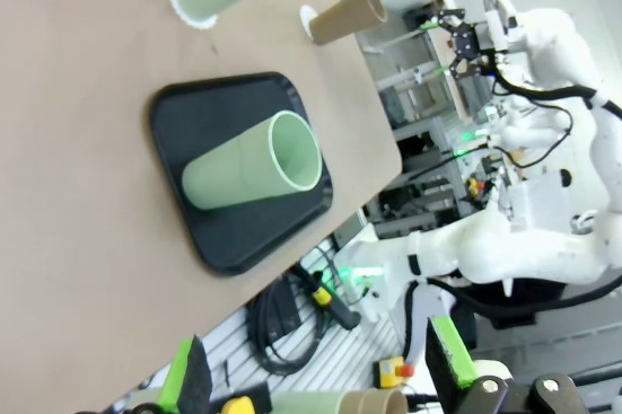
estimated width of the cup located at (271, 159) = 7.2 cm
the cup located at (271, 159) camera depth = 39.4 cm
